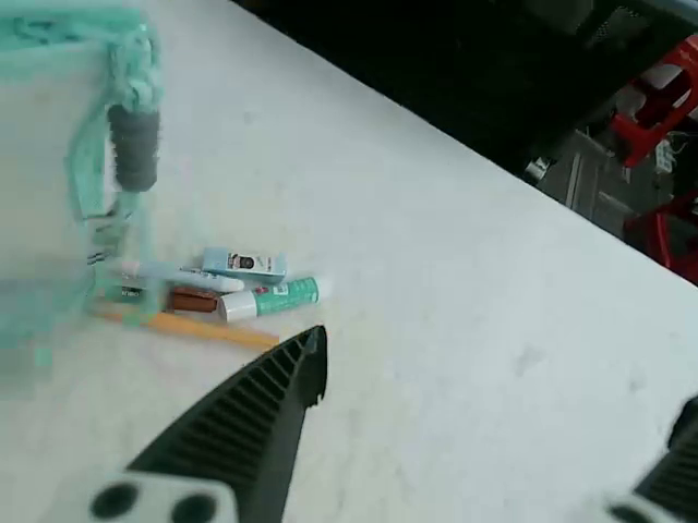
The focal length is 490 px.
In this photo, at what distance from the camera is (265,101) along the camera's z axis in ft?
1.543

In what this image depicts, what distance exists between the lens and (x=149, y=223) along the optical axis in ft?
1.241

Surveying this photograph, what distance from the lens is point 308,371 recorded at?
0.401ft

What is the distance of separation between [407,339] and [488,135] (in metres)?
0.410

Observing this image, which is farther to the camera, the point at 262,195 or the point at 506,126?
the point at 506,126

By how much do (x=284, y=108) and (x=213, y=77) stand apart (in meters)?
0.070

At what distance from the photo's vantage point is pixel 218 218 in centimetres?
40.0

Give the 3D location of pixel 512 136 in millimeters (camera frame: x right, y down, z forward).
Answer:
(216, -177, 696)

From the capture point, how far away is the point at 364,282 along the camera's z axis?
422 mm

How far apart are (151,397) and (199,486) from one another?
0.276 m

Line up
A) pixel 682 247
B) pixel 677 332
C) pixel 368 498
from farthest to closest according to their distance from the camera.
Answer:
1. pixel 682 247
2. pixel 677 332
3. pixel 368 498

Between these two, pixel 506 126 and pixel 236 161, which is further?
pixel 506 126

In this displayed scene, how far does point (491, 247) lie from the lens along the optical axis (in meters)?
0.487

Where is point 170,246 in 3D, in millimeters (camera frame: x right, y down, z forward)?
(-143, -12, 376)

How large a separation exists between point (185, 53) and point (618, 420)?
20.56 inches

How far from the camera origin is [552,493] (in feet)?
1.289

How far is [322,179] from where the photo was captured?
1.489 feet
